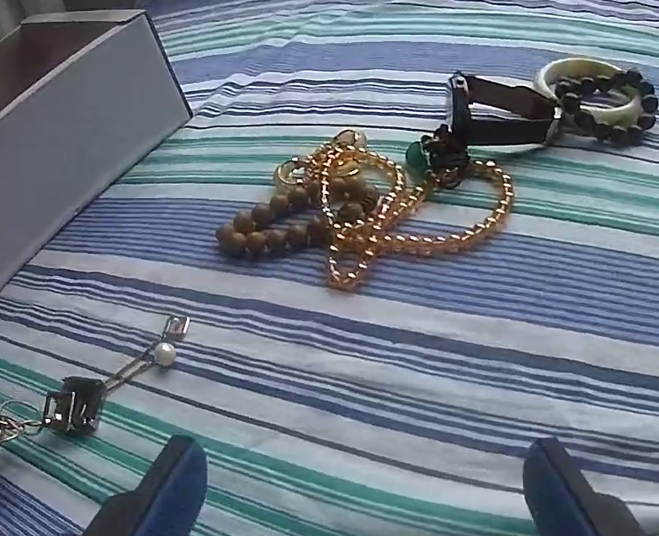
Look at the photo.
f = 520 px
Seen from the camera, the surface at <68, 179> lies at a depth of 0.337 metres.
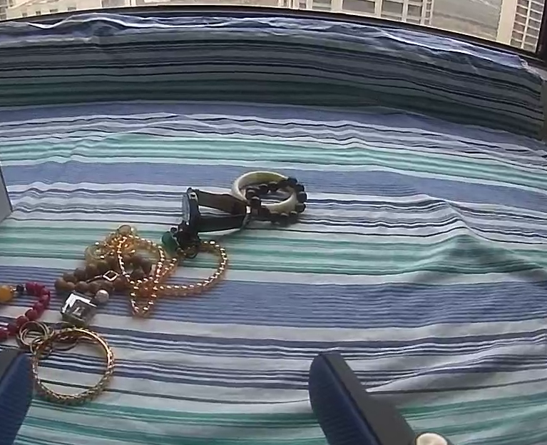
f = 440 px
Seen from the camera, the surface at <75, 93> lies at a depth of 0.695 metres.
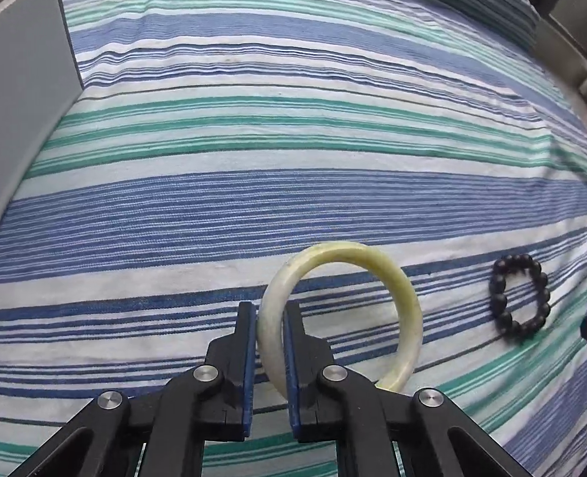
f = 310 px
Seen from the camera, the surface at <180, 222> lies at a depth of 0.154 metres.
